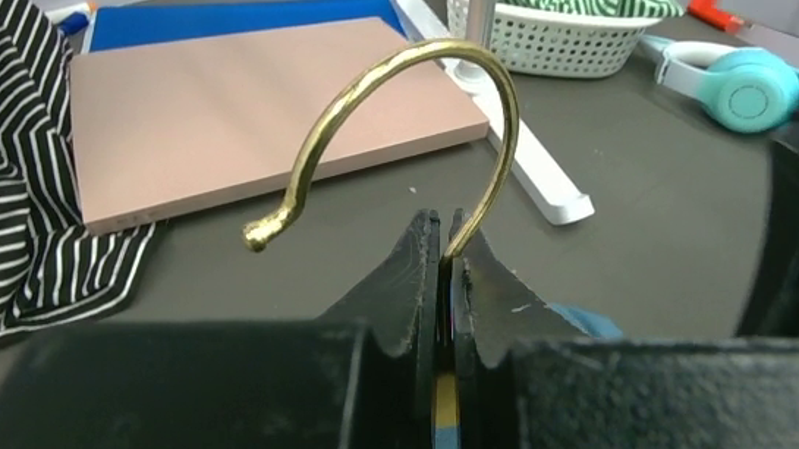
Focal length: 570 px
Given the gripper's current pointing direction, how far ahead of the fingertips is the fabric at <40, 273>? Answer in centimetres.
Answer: 7.9
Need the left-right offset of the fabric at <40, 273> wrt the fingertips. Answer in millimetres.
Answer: 245 left
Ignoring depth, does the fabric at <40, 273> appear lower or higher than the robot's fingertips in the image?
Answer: lower
